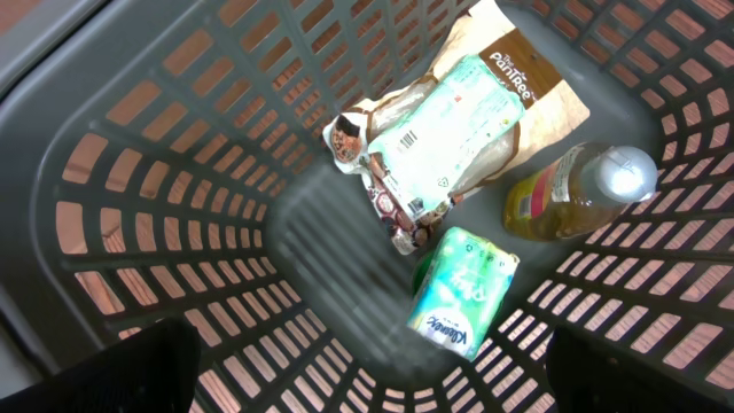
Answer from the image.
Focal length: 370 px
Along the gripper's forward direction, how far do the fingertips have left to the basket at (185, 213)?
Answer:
approximately 15.6 cm
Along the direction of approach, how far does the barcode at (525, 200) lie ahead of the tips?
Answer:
approximately 20.0 cm
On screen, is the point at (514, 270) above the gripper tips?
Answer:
yes
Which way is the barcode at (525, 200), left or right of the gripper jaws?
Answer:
right
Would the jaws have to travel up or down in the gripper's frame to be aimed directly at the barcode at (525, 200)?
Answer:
down
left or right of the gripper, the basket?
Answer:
left
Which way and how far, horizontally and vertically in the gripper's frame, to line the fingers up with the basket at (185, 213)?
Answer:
left 12.5 cm / down 4.4 cm
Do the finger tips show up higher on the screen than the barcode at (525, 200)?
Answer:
no
